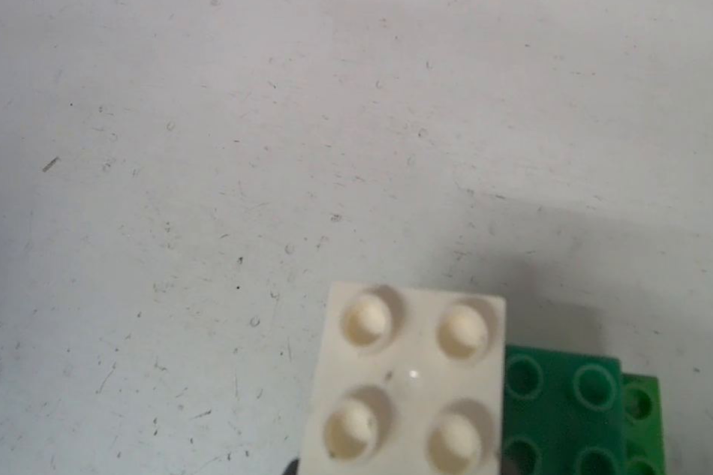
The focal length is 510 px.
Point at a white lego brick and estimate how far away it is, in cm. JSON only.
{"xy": [401, 429], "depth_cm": 8.3}
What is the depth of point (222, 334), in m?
0.19
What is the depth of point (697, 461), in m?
0.16
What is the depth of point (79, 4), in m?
0.27
